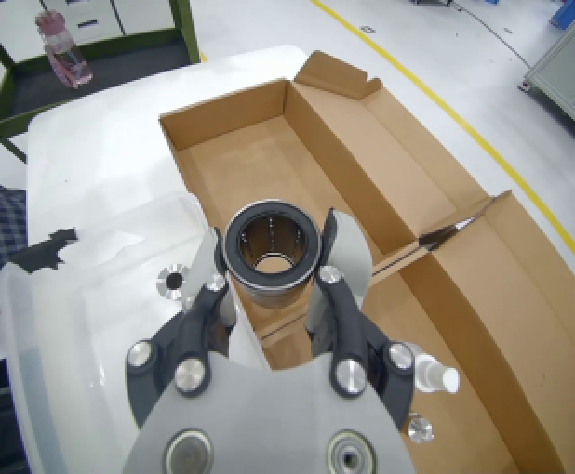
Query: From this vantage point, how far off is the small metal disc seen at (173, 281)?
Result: Approximately 23.0 cm.
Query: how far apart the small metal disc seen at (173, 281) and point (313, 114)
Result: Approximately 29.6 cm.
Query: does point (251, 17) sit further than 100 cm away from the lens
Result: Yep.
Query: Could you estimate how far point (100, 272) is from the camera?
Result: Approximately 25.8 cm.
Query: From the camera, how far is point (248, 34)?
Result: Approximately 160.5 cm.
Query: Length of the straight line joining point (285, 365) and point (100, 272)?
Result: Approximately 25.0 cm.
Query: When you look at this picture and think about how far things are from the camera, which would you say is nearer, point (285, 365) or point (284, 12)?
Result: Point (285, 365).
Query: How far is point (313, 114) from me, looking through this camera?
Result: Approximately 31.9 cm.
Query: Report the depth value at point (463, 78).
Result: Approximately 158.1 cm.
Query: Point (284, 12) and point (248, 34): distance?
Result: Approximately 53.3 cm.
